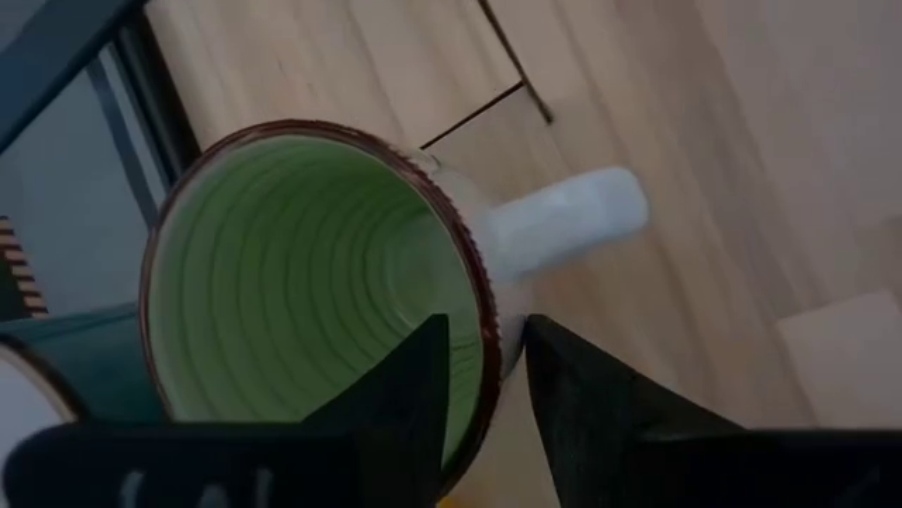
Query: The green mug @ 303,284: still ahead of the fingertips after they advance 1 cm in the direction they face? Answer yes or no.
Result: yes
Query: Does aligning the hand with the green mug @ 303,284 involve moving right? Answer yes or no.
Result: no
